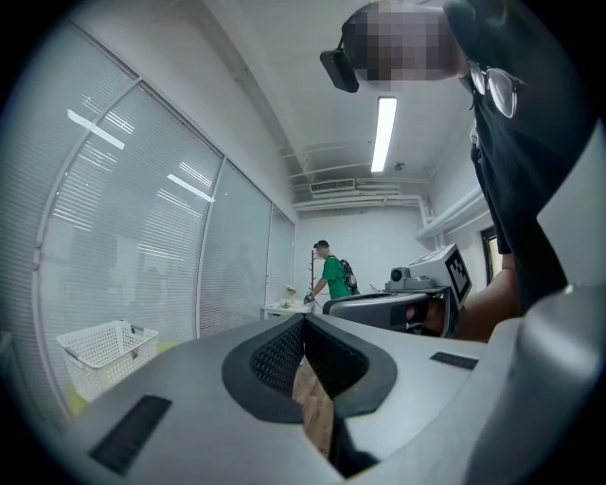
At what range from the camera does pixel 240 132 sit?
4.868 ft

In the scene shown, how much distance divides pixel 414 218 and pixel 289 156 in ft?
9.60

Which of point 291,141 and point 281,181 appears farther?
point 281,181

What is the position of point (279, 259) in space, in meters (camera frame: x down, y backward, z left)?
(0.275, -2.360, 0.375)

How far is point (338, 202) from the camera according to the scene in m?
2.90

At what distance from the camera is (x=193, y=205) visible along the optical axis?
100.1 centimetres

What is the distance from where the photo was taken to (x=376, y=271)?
2578 millimetres

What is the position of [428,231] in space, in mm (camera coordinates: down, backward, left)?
(-202, -2095, -2291)

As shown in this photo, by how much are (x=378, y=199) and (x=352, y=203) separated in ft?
1.74

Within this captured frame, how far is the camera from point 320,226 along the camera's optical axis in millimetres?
3133

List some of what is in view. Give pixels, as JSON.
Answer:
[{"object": "white lattice basket", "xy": [101, 356]}]

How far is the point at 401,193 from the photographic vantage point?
2.44m

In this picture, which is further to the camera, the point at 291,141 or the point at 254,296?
the point at 291,141

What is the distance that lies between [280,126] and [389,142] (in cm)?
175.8

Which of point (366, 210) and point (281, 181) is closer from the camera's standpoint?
point (281, 181)

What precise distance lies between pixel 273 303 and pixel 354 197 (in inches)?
97.27

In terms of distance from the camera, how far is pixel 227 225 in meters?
1.36

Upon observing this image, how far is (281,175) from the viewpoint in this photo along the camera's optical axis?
2.61 m
